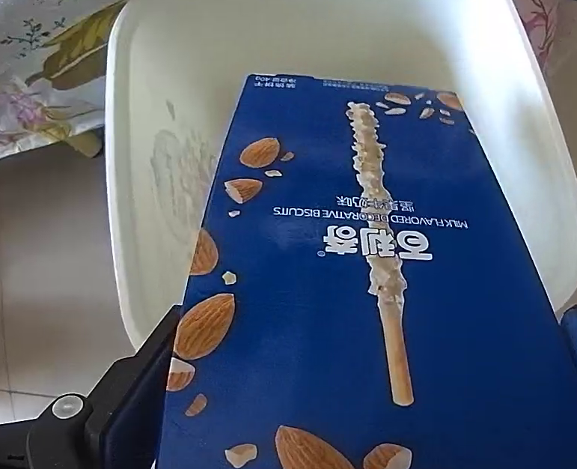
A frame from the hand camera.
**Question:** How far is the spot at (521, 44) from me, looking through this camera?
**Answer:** 7.9 inches

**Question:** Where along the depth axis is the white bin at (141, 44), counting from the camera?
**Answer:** 9.5 inches

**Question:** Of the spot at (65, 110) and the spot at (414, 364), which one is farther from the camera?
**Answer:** the spot at (65, 110)

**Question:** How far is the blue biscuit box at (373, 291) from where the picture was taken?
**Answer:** 4.1 inches

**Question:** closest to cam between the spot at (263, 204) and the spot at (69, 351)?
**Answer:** the spot at (263, 204)

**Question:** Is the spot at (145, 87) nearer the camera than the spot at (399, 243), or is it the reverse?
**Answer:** the spot at (399, 243)

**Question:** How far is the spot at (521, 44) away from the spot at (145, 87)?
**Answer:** 8.4 inches

